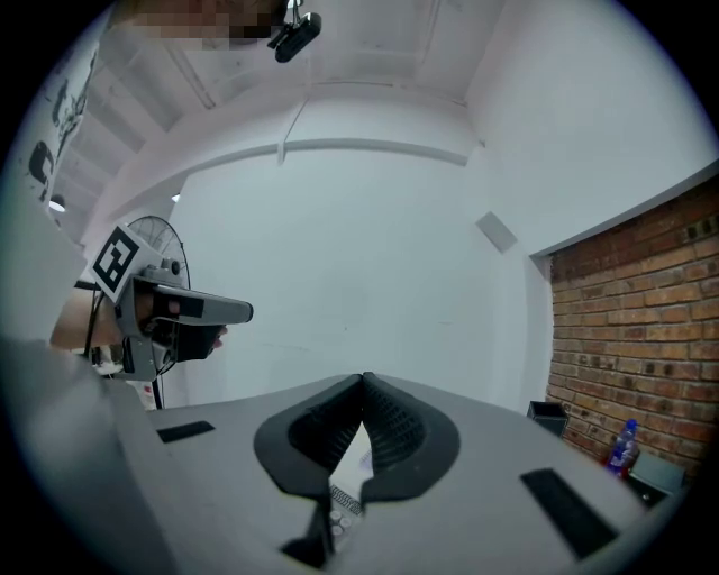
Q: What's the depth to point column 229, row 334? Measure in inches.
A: It's roughly 32.6 inches from the lens.
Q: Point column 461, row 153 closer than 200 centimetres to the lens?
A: Yep
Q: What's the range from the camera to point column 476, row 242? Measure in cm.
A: 91.6 centimetres.
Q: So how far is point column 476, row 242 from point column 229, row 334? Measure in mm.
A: 1586 millimetres
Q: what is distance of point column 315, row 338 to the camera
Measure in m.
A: It's roughly 0.826 metres from the lens.
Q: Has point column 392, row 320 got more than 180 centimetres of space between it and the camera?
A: Nope
